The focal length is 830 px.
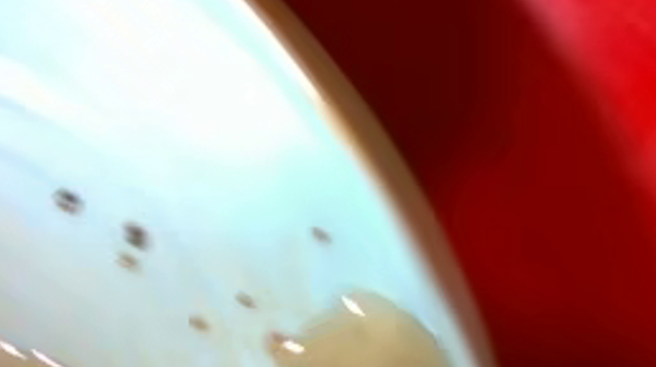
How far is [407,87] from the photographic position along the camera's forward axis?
0.090 m

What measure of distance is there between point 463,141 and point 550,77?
0.039ft

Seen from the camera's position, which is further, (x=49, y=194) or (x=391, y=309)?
(x=49, y=194)

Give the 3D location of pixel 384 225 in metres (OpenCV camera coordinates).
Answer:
(0.006, 0.005, 0.090)

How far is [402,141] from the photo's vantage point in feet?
0.303

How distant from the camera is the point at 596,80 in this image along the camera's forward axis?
7.9 centimetres

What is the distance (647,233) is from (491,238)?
0.057 feet

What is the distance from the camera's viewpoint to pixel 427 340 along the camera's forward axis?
0.091m

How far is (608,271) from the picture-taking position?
8.4 cm

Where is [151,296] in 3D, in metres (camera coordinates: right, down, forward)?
(-0.021, 0.014, 0.110)

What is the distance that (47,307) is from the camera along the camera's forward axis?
121mm

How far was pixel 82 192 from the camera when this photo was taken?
11.1cm

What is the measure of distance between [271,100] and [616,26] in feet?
0.122

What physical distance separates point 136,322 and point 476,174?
50mm

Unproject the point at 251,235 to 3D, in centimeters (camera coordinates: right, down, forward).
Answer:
(-0.8, 0.6, 9.9)

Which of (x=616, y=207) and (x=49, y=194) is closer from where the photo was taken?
(x=616, y=207)

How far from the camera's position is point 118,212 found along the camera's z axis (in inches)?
4.30

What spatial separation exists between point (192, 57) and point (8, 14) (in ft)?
0.088

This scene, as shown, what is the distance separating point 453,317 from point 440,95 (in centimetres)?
2.4

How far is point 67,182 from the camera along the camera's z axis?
0.112 metres
